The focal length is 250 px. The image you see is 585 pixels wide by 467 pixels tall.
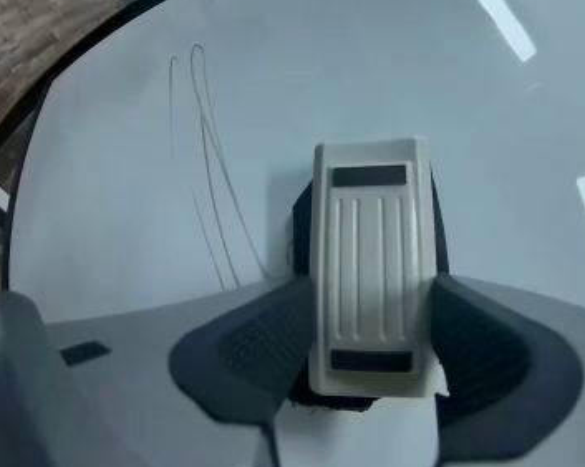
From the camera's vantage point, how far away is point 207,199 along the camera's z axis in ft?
0.535

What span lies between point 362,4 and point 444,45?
0.093m

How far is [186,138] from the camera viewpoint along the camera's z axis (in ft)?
0.594

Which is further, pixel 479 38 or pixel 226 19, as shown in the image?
pixel 226 19

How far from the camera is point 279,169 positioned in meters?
0.149

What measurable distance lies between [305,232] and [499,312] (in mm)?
99

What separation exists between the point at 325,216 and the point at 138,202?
15.2 cm

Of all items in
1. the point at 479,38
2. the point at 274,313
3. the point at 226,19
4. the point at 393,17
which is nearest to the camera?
the point at 274,313

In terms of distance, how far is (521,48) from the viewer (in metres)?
0.100

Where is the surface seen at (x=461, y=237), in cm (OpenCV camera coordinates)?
(8.2, 0.6, 10.8)

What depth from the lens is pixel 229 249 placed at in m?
0.152

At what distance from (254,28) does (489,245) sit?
257 mm

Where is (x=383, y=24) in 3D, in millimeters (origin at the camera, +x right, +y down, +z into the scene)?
(65, -166, 144)

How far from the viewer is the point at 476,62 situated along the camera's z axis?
0.373 ft

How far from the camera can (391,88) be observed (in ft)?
0.436

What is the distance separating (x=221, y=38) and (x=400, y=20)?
0.560 feet

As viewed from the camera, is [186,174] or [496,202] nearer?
[496,202]

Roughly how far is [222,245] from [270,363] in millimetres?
85

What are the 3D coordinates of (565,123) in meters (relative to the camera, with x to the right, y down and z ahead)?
(0.170, -0.059, 0.086)

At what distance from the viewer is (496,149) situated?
10.5cm

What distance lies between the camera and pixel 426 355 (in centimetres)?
9.0

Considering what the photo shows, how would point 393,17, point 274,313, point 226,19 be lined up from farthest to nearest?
point 226,19, point 393,17, point 274,313

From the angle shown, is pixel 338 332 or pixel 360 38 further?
pixel 360 38
